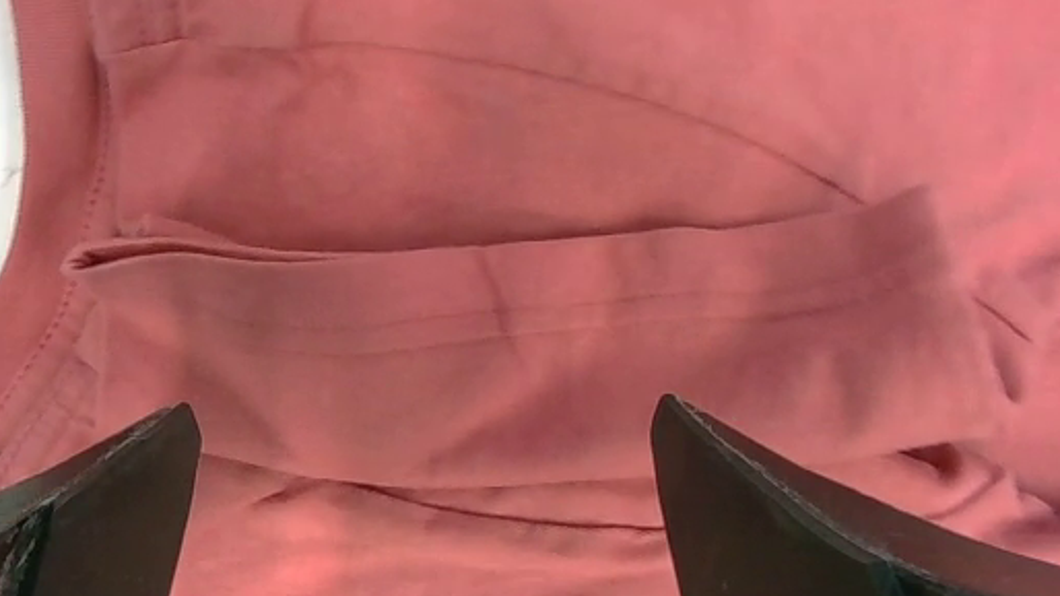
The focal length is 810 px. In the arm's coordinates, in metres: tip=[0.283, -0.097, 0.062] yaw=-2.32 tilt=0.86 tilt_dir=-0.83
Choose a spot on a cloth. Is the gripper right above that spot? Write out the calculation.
Cloth: pixel (448, 145)
Spot straight below the gripper: (407, 400)
Error right in the picture ≈ 0.009 m
Error up in the picture ≈ 0.059 m
Picture right, in the arm's axes = (cos(yaw), sin(yaw)) = (cos(-2.32), sin(-2.32)) = (-0.681, -0.732)
Picture up, in the arm's axes = (-sin(yaw), cos(yaw)) = (0.732, -0.681)
Move = error right * picture right + error up * picture up = 0.009 * (-0.681, -0.732) + 0.059 * (0.732, -0.681) = (0.037, -0.047) m
New position = tip + move = (0.283, -0.097) + (0.037, -0.047) = (0.320, -0.144) m
Distance to move = sqrt(0.037^2 + (-0.047)^2) = 0.060 m
Lined up (within 0.02 m)? 0.060 >= 0.02, so no
